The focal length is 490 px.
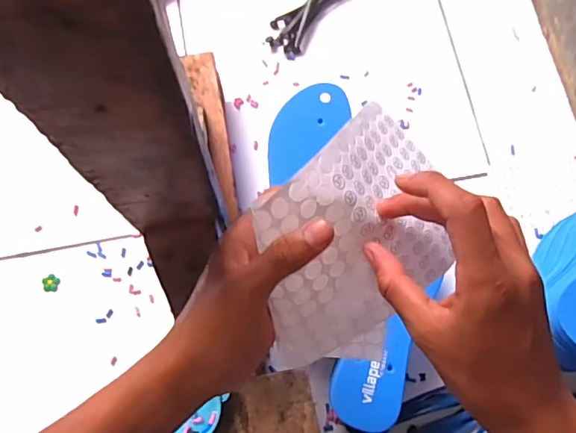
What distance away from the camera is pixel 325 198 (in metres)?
0.286

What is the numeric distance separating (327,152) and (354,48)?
490mm

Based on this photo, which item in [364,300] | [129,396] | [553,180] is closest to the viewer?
[129,396]

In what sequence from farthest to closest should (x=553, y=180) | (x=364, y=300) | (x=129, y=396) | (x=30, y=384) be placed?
(x=553, y=180) → (x=30, y=384) → (x=364, y=300) → (x=129, y=396)

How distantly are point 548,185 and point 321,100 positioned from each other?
0.349m

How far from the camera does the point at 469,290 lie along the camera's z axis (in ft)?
0.808

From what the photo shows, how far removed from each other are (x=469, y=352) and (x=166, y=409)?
0.169m

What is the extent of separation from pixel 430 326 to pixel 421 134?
475mm

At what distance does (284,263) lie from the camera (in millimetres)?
259

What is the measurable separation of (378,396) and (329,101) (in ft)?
1.070

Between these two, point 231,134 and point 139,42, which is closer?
point 139,42

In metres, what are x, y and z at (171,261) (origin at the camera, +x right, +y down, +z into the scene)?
(-0.098, 0.038, 0.417)

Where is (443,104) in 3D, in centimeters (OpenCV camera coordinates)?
(22.4, -16.2, 70.8)

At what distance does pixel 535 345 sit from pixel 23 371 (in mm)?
598

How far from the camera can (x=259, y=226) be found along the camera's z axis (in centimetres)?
26.8

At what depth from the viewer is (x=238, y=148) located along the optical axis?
693 millimetres

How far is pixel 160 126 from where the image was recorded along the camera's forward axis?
0.243 meters

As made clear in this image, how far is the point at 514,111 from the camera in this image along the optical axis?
0.704 metres

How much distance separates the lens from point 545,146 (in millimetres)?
692

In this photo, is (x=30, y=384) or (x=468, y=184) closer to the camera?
(x=30, y=384)

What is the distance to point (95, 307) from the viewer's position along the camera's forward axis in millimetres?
627

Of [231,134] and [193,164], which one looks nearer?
[193,164]

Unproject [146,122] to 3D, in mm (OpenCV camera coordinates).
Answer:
(-68, -45, 237)
